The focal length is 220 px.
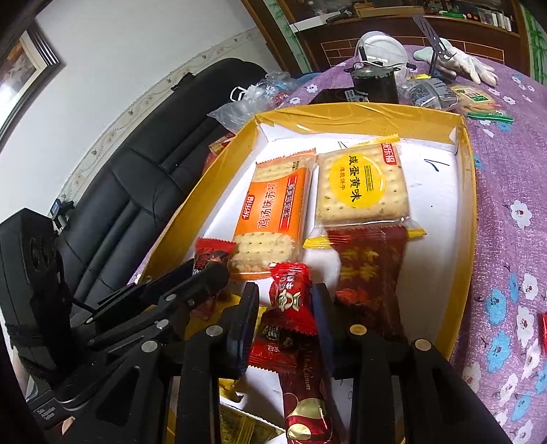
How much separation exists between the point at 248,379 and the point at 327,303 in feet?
0.287

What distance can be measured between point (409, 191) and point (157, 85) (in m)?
1.392

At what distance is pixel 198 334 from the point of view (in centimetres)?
7.4

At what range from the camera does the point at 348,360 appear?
0.206 ft

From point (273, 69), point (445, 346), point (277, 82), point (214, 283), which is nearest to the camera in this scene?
point (445, 346)

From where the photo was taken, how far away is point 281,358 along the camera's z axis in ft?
0.362

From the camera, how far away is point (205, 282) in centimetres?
13.6

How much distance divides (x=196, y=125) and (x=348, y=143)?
1.007 meters

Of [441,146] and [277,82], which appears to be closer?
[441,146]

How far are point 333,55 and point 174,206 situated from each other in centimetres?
117.4

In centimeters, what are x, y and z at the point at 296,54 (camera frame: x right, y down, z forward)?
(14.5, -120.1, 123.4)

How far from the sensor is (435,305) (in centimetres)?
9.8

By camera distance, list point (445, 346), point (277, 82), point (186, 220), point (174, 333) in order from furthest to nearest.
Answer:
point (277, 82) → point (186, 220) → point (174, 333) → point (445, 346)

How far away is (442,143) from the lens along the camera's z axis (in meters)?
0.145

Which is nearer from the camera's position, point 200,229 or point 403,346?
point 403,346

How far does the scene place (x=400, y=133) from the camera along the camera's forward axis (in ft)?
0.547

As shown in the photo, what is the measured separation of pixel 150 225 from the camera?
90.3cm

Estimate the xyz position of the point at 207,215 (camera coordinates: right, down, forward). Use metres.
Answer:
(-0.071, -0.007, 0.232)

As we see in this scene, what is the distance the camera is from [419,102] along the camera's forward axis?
0.180 meters

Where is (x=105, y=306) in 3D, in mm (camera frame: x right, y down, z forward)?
(-138, 66, 130)

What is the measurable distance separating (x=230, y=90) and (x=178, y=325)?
124.6cm

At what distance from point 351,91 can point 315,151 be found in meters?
0.117

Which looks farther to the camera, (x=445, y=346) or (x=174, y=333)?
(x=174, y=333)
